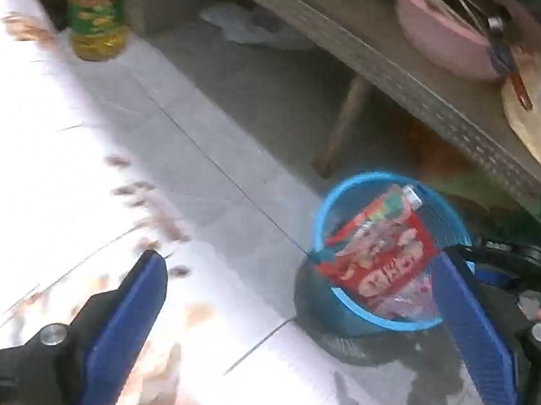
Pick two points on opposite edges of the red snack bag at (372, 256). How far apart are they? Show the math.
Real size ≈ 13.2 cm
Edge pixels: (338, 285), (418, 218)
Apparent size = √((418 − 338)² + (285 − 218)²) = 104 px
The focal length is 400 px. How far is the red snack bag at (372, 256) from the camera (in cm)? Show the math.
Distance from the camera = focal length × real size / apparent size = 400 × 13.2 / 104 = 50.8 cm
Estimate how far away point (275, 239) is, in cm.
74.5
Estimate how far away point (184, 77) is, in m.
0.955
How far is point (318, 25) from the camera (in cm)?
61.7
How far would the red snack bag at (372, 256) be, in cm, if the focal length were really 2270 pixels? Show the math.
Distance from the camera = focal length × real size / apparent size = 2270 × 13.2 / 104 = 288.1 cm
